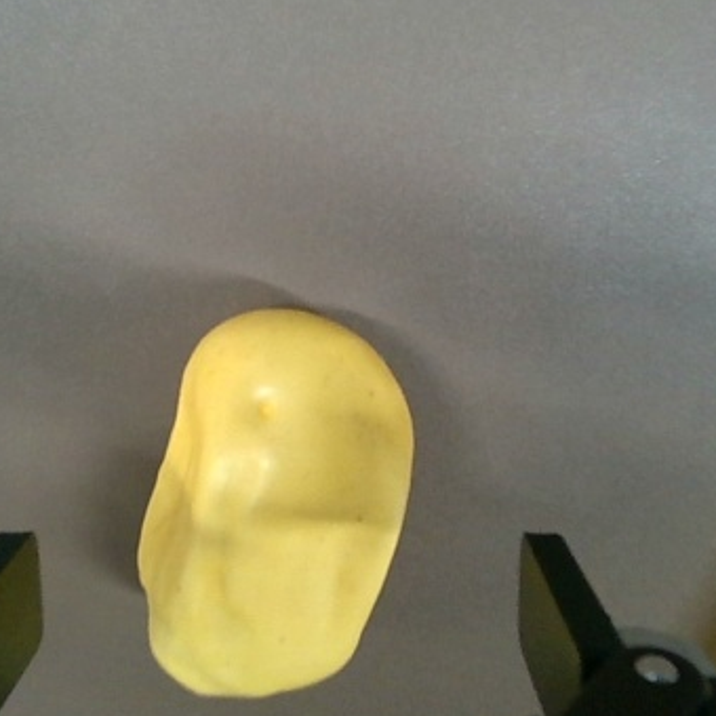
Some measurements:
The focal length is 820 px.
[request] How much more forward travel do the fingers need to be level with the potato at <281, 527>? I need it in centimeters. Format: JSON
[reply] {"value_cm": 1.6}
